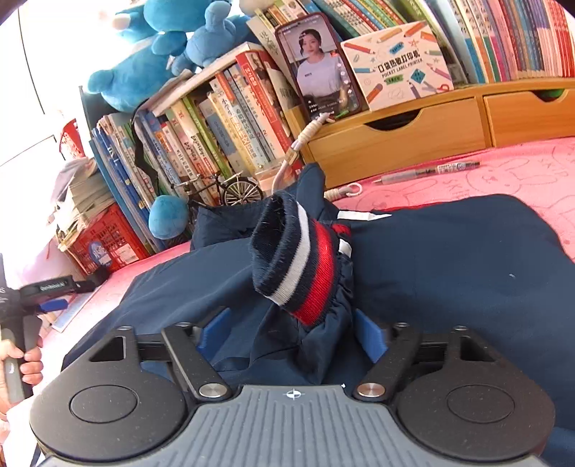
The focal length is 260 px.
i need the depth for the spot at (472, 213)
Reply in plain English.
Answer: From where the picture was taken, the spot at (472, 213) is about 0.169 m away.
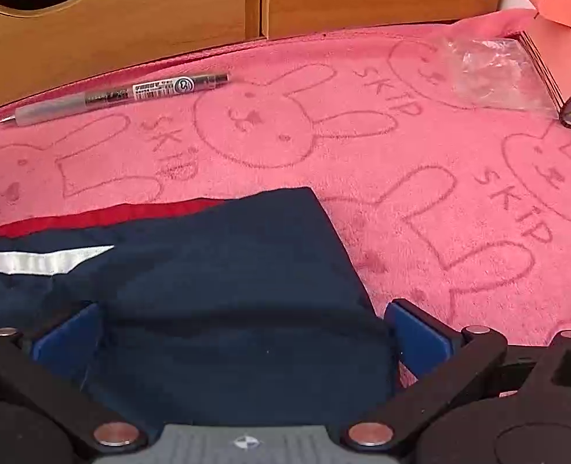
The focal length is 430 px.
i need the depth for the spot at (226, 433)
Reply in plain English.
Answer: From where the picture was taken, the spot at (226, 433) is about 0.063 m away.
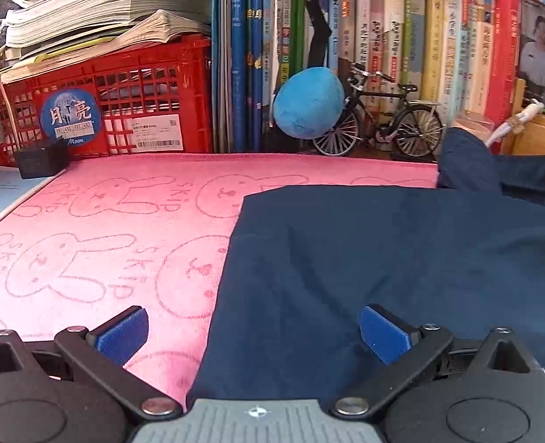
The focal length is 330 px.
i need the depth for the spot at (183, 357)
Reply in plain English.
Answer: From where the picture was taken, the spot at (183, 357) is about 0.150 m away.
